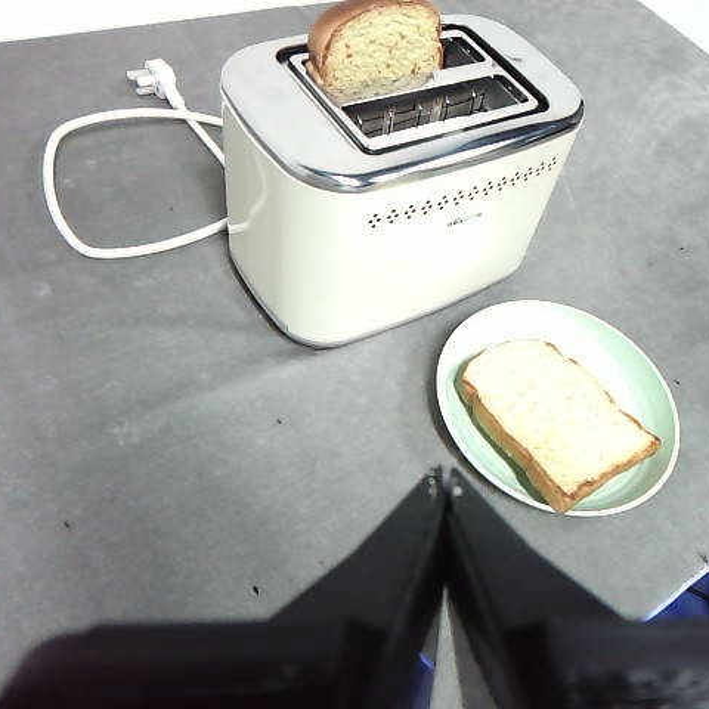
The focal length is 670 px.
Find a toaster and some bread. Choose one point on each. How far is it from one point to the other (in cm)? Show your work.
Toaster: pixel (378, 210), depth ≈ 42.0 cm
Bread: pixel (536, 402), depth ≈ 52.8 cm
Offset across the image ≈ 17.2 cm
Depth offset = 52.8 − 42.0 = 10.8 cm
Total distance = √(offset across the image² + depth offset²) = √(17.2² + 10.8²) = 20.3 cm
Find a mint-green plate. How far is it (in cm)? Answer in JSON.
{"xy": [582, 336], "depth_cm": 60.3}
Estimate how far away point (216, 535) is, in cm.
43.5
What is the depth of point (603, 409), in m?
0.530
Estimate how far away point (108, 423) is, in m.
0.465
